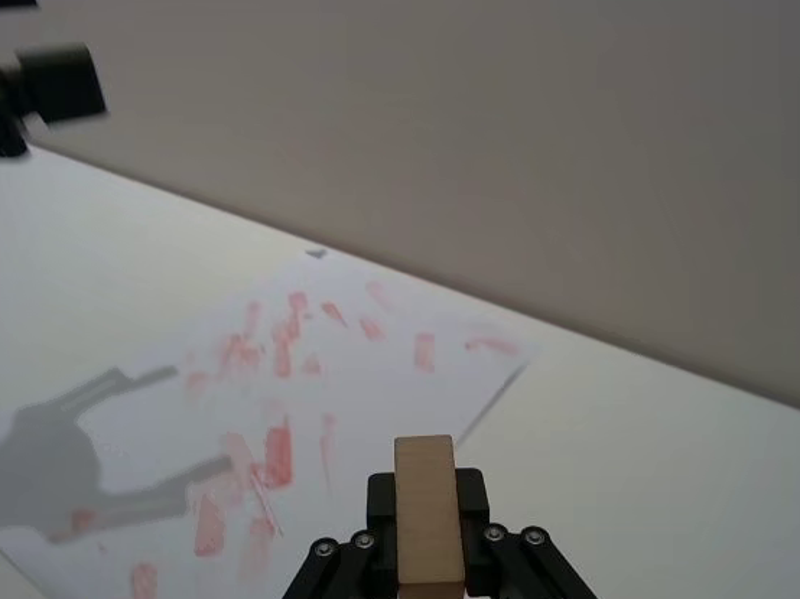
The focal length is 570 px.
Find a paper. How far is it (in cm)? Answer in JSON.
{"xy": [312, 414], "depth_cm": 33.3}
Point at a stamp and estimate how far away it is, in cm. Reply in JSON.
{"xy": [425, 488], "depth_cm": 15.8}
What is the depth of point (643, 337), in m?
0.395
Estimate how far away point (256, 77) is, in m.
0.433
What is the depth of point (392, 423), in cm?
33.3
